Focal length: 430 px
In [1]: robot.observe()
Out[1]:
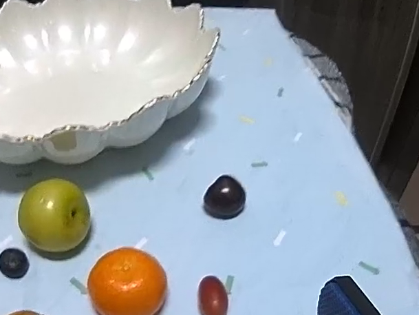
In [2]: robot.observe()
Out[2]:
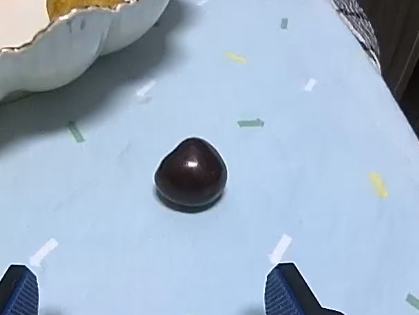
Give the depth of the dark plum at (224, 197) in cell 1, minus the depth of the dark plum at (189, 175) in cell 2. 0.119 metres
